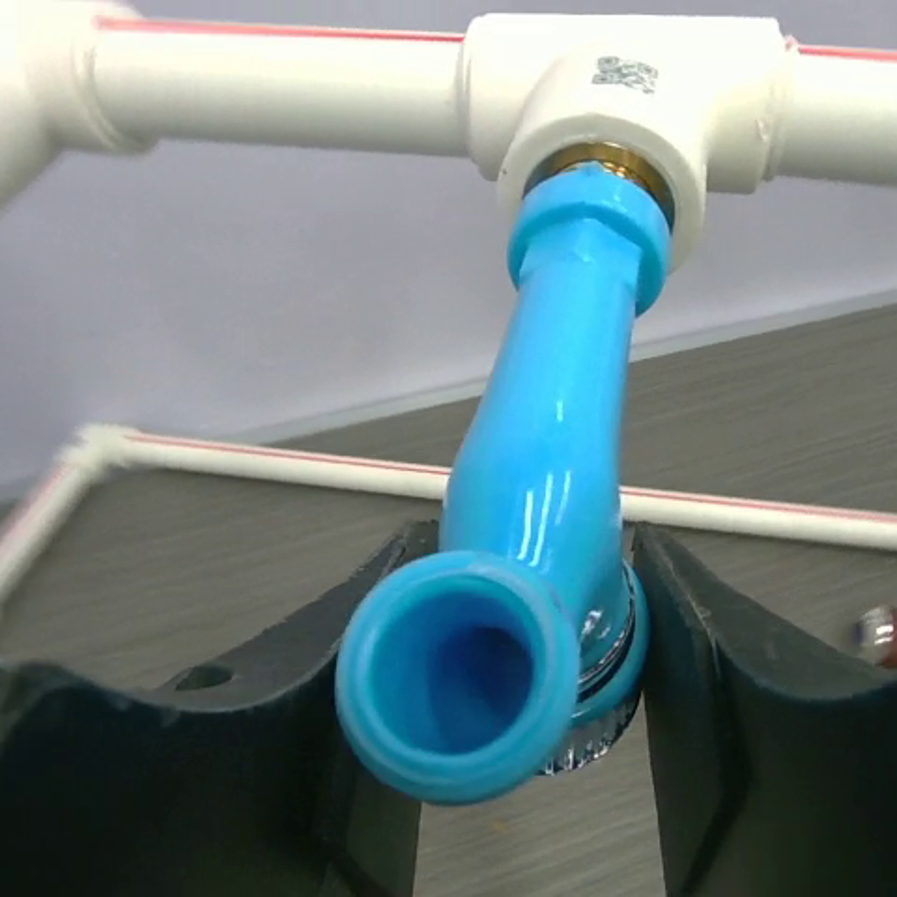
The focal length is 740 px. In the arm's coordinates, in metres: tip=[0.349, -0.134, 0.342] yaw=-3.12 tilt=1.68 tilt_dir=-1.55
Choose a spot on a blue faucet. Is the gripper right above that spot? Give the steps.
Blue faucet: at (501, 643)
Spot straight below the gripper: (538, 542)
Gap right in the image ≈ -0.001 m
Gap up in the image ≈ -0.056 m
Image right, in the arm's axes = (cos(yaw), sin(yaw)) = (cos(-3.12), sin(-3.12)) = (-1.000, -0.022)
Image up, in the arm's axes = (-sin(yaw), cos(yaw)) = (0.022, -1.000)
Move = gap right × image right + gap up × image up = -0.001 × (-1.000, -0.022) + (-0.056) × (0.022, -1.000) = (0.000, 0.056) m
New position = tip + move = (0.349, -0.134) + (0.000, 0.056) = (0.349, -0.078) m
Length of the move = √(0.000² + 0.056²) = 0.056 m
Lined up (within 0.02 m)? 0.056 ≥ 0.02, so no
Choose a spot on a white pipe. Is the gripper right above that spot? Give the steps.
White pipe: at (896, 120)
Spot straight below the gripper: (538, 542)
Gap right in the image ≈ 0.070 m
Gap up in the image ≈ 0.049 m
Image right, in the arm's axes = (cos(yaw), sin(yaw)) = (cos(-3.12), sin(-3.12)) = (-1.000, -0.022)
Image up, in the arm's axes = (-sin(yaw), cos(yaw)) = (0.022, -1.000)
Move = gap right × image right + gap up × image up = 0.070 × (-1.000, -0.022) + 0.049 × (0.022, -1.000) = (-0.069, -0.051) m
New position = tip + move = (0.349, -0.134) + (-0.069, -0.051) = (0.280, -0.185) m
Length of the move = √((-0.069)² + (-0.051)²) = 0.086 m
Lined up (within 0.02 m)? 0.086 ≥ 0.02, so no
